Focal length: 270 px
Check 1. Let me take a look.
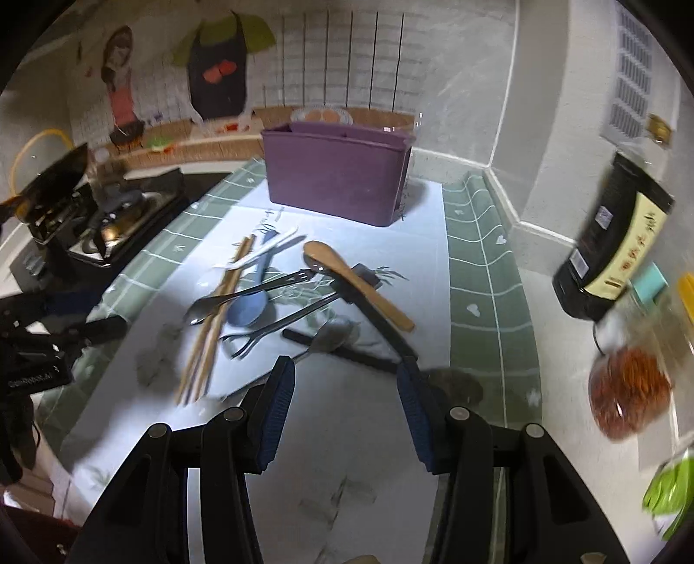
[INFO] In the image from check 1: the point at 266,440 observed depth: 7.1 cm
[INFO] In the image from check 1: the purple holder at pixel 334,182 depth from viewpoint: 30.2 cm
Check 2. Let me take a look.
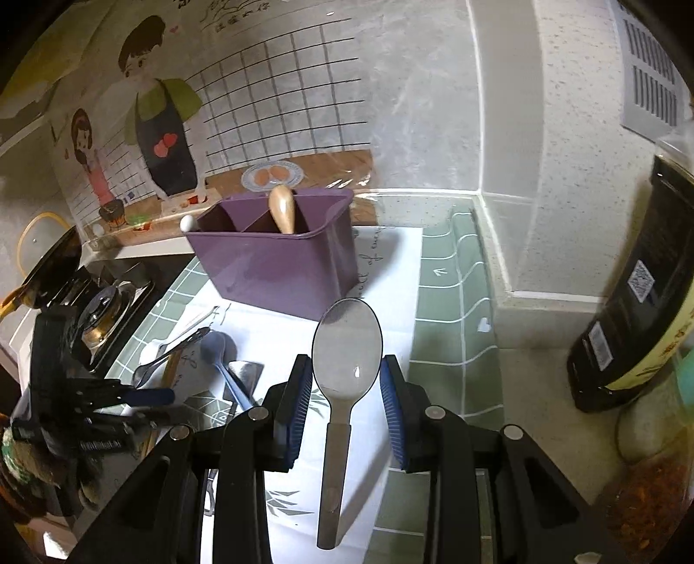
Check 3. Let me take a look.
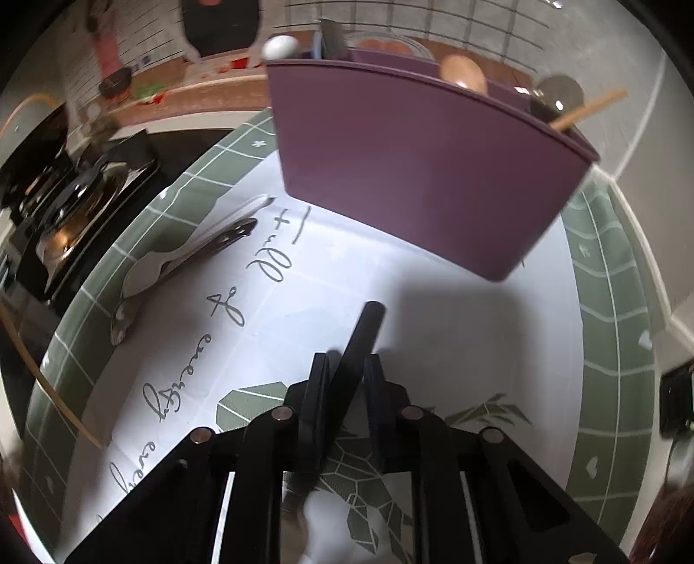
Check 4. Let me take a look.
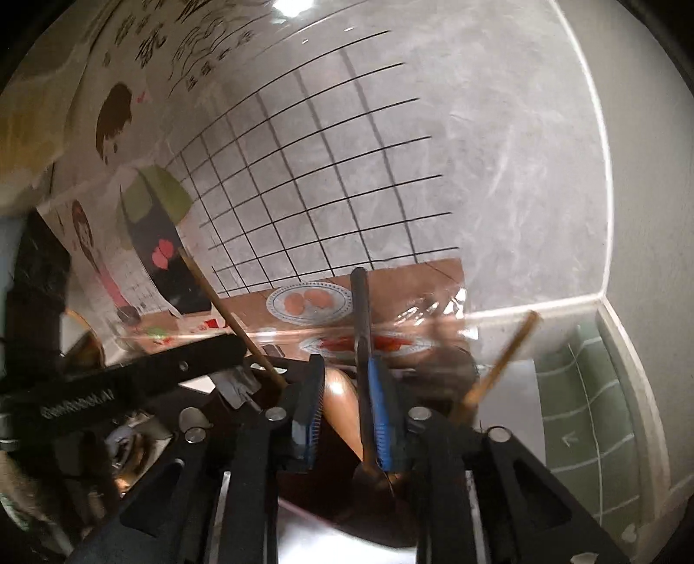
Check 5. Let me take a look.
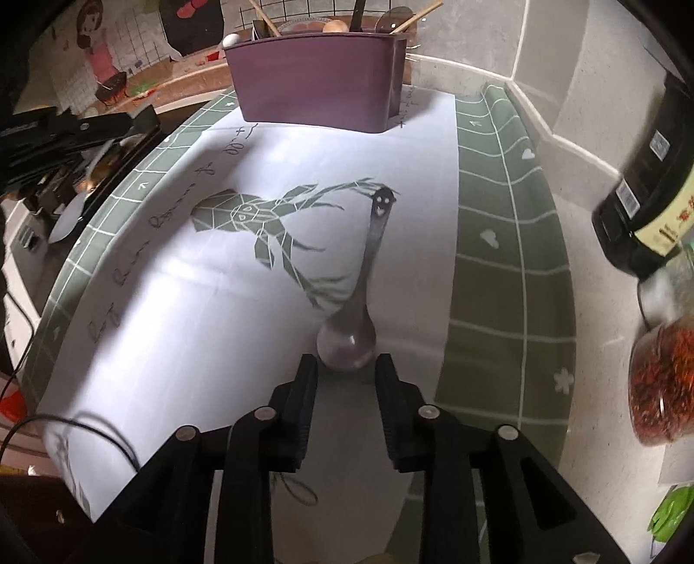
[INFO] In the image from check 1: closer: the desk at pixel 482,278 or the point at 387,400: the point at 387,400
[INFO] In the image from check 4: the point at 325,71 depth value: 15.0 cm
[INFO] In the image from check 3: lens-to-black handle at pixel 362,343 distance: 13.7 cm
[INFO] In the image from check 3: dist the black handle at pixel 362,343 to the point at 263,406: 6.0 cm
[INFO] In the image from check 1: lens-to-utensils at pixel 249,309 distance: 22.5 cm
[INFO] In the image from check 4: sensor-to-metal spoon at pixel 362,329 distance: 14.1 cm
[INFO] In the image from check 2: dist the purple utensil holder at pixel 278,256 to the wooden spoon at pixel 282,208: 6.8 cm
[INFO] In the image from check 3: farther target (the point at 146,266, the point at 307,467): the point at 146,266
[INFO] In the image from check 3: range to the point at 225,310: 14.4 cm
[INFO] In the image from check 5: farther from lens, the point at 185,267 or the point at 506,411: the point at 185,267
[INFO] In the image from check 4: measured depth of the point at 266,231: 25.4 cm
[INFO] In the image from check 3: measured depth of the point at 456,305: 14.9 cm
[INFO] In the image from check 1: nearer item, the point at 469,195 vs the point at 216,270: the point at 216,270
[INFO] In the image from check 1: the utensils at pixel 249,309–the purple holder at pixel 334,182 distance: 18.2 cm
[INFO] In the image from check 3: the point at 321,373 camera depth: 10.4 cm
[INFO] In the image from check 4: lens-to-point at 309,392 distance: 9.2 cm
